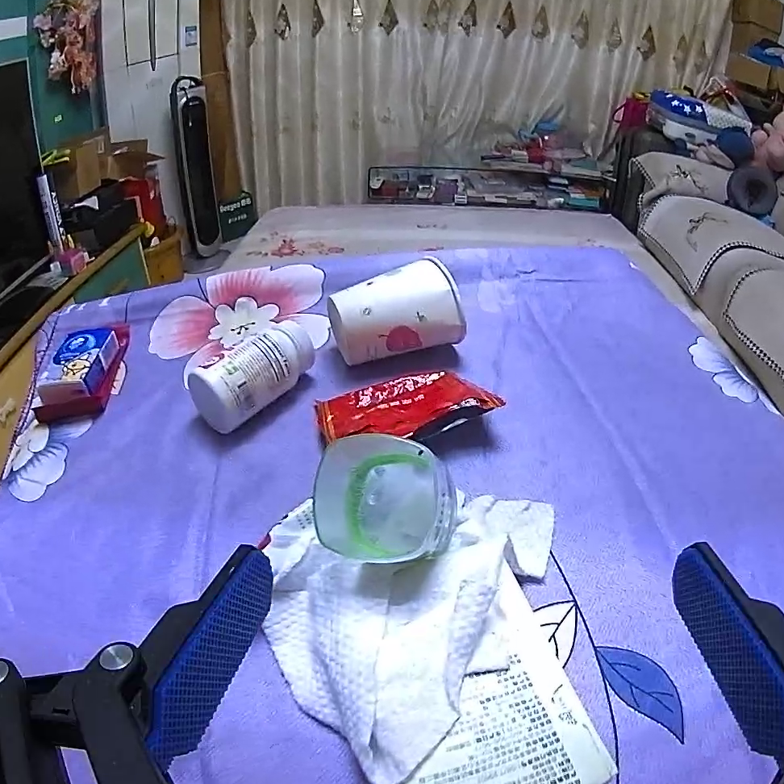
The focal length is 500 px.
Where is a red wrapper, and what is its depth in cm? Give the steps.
Pixel: (423, 403)
Edge pixels: (321, 432), (480, 388)
Size in pixels = √((480 - 321)² + (432 - 388)²) = 165 px
Actual size ≈ 10.3 cm
Depth = focal length × actual size / size in pixels = 500 × 10.3 / 165 = 31.2 cm
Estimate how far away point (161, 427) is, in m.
0.299
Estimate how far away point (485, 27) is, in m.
2.075
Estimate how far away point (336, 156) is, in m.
2.441
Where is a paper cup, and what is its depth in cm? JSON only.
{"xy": [406, 308], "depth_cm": 33.6}
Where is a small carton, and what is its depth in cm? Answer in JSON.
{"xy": [78, 367], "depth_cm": 29.8}
